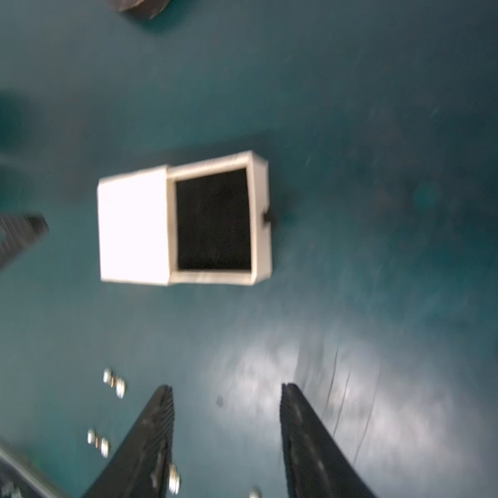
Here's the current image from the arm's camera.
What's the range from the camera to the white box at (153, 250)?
approximately 217 mm
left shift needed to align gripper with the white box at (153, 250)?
yes
